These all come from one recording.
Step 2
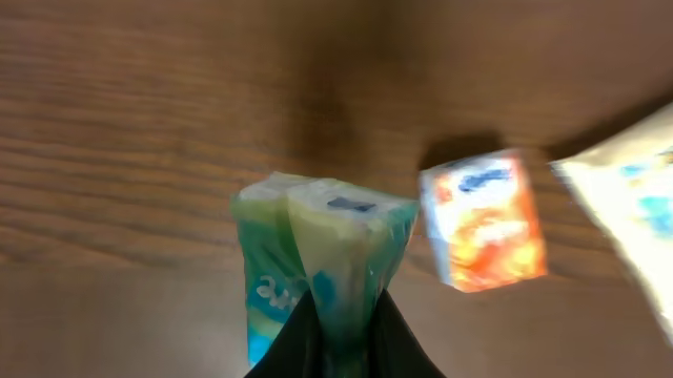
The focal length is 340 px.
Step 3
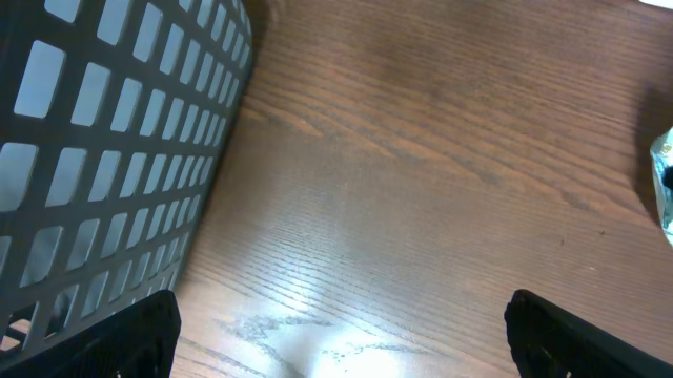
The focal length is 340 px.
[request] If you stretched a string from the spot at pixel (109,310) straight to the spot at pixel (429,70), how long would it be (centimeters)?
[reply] 33.1
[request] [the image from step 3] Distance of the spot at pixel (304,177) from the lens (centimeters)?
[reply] 35.2
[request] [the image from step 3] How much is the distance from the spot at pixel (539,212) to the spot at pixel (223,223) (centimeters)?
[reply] 32.2
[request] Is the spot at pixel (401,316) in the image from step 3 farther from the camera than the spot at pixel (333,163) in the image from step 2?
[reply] yes
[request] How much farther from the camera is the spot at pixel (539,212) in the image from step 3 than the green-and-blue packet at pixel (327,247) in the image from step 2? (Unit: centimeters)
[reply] 25.3
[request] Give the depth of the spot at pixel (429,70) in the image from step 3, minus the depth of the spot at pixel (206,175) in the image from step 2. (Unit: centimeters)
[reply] 12.6
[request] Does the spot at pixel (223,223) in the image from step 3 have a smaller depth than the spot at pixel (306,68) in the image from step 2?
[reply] no
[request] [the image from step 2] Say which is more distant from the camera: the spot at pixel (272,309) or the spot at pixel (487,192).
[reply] spot at pixel (487,192)
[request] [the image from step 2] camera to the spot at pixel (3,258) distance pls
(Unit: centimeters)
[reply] 20.4
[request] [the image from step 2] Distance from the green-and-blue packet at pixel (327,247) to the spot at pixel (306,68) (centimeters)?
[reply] 16.1
